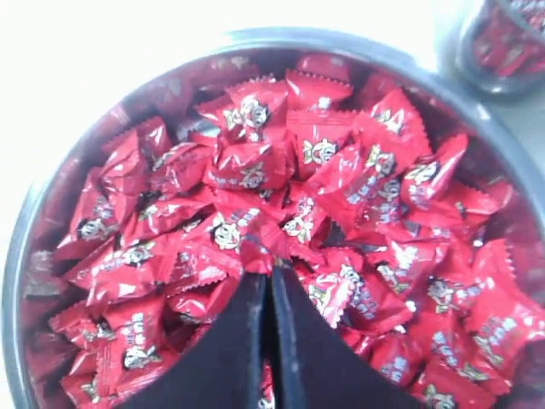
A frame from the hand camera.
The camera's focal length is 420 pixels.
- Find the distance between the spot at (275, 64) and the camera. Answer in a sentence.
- The z-distance from the camera to the spot at (275, 64) is 7.1 in.
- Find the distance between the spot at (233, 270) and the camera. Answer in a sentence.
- The z-distance from the camera to the spot at (233, 270) is 6.9 in.
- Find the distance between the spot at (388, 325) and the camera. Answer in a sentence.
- The z-distance from the camera to the spot at (388, 325) is 7.2 in.
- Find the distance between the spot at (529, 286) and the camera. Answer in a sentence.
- The z-distance from the camera to the spot at (529, 286) is 6.3 in.
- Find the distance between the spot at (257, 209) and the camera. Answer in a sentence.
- The z-distance from the camera to the spot at (257, 209) is 7.3 in.
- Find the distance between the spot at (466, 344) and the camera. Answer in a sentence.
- The z-distance from the camera to the spot at (466, 344) is 6.8 in.
